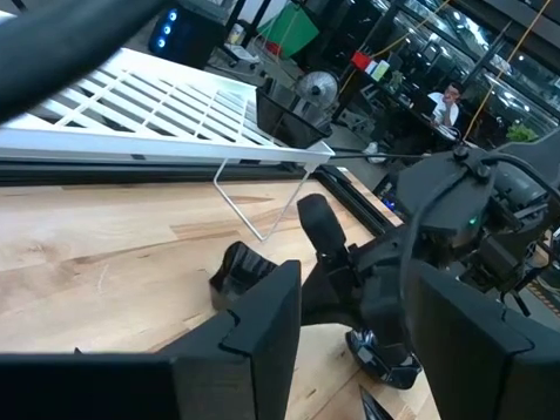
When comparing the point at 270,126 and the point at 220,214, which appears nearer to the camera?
the point at 270,126

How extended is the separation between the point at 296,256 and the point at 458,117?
372.1 cm

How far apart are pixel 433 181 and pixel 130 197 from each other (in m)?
0.340

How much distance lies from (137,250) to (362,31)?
4763 mm

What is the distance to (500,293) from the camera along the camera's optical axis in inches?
25.68

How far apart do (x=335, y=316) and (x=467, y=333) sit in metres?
0.297

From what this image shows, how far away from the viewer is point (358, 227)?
0.732 meters

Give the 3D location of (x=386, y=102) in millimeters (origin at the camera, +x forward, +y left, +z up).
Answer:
(4212, -1214, 1217)

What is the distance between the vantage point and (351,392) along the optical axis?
39.1 cm

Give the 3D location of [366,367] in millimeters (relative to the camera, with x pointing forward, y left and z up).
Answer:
(416, -98, -177)

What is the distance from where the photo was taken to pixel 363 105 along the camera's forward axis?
453.6cm

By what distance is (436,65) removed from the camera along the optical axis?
397.4cm

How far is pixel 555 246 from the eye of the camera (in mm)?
1879

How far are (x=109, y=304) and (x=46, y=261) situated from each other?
0.064 m

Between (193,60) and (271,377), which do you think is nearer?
(271,377)

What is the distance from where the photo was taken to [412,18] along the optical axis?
4.097 m

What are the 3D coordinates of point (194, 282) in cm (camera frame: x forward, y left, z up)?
(40.5, 8.8, -7.5)

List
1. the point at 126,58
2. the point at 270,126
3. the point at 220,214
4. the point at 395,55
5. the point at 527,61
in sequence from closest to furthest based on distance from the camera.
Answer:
the point at 126,58 → the point at 270,126 → the point at 220,214 → the point at 527,61 → the point at 395,55

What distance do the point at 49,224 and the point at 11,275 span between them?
6.7 centimetres

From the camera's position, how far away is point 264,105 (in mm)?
394

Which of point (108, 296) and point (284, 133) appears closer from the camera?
point (108, 296)

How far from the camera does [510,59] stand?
3551mm

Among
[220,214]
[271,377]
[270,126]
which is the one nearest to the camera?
[271,377]
